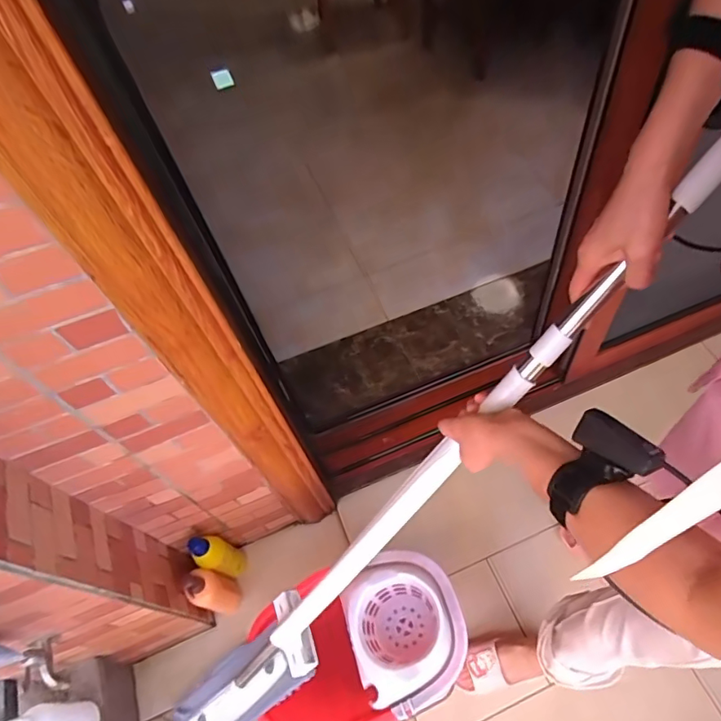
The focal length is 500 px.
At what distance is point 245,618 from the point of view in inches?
53.12

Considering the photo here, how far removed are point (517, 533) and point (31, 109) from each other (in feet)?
3.985

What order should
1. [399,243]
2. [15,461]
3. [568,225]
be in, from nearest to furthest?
1. [15,461]
2. [568,225]
3. [399,243]

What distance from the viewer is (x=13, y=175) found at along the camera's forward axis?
1.565ft

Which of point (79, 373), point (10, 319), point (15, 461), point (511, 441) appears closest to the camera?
point (511, 441)

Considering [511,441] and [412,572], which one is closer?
[511,441]

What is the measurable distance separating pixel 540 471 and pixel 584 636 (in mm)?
420

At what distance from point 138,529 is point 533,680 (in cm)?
92.0

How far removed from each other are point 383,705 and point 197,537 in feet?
1.787

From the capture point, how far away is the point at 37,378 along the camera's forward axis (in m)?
0.676

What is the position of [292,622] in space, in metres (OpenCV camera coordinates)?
(-0.103, 0.408, 0.767)

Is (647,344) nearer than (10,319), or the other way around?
(10,319)

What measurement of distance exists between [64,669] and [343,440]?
800mm

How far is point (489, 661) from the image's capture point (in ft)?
3.414

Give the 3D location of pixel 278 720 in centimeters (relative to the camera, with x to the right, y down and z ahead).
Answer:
(-14.7, 65.6, 88.9)

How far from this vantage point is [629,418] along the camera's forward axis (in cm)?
162.9

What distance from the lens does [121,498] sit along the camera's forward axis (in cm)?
96.2

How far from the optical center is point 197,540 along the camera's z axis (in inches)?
44.73

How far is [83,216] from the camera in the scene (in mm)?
511

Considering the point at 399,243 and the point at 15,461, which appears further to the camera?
the point at 399,243

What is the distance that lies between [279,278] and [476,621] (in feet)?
4.216

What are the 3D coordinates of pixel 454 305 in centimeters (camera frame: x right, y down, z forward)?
(31.9, -18.0, 166.6)

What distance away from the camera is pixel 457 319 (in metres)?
1.636
